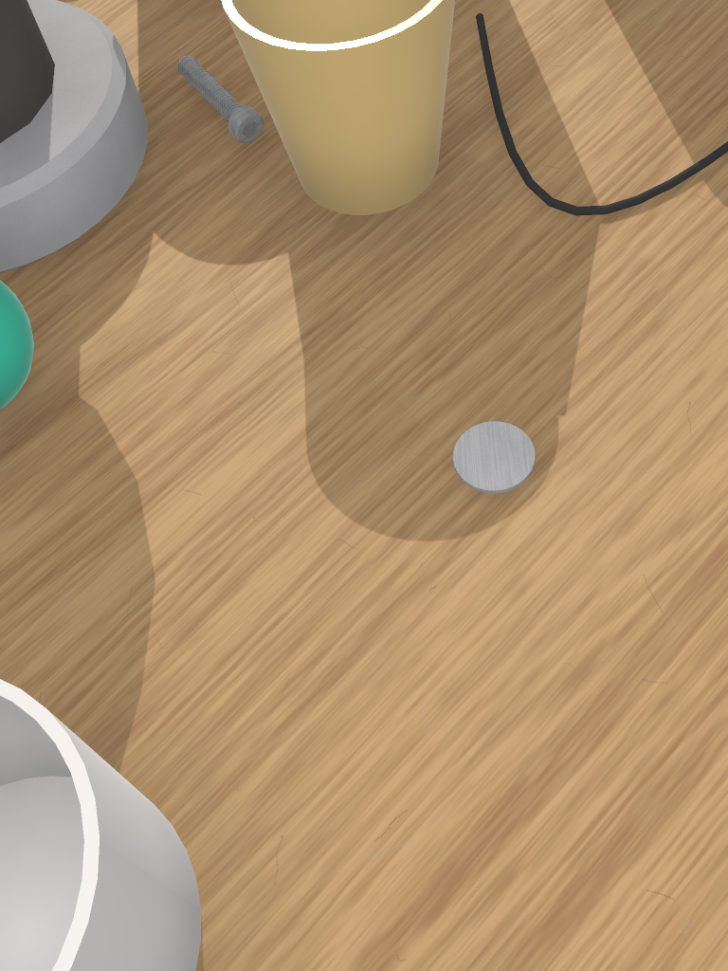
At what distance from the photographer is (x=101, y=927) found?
206 mm

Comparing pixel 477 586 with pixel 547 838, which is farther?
pixel 477 586

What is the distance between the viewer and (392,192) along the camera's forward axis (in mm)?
377

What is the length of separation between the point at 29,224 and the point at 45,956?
0.773 feet

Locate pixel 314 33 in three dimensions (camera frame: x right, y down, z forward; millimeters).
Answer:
(-17, -158, 380)

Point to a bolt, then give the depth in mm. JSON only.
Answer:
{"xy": [222, 100], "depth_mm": 412}

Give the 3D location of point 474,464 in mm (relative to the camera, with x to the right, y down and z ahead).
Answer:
(33, -6, 326)

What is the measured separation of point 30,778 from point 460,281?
20.5 centimetres

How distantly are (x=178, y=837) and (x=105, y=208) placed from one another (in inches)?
8.95

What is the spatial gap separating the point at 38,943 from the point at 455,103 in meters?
0.314

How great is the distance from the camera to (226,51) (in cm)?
44.1

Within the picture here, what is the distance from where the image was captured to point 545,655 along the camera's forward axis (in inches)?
11.61

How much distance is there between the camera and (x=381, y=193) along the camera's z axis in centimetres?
37.6

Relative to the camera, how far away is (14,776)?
0.944 feet

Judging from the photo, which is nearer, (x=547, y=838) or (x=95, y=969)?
(x=95, y=969)

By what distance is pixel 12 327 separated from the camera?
334mm

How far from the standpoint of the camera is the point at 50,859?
0.916ft
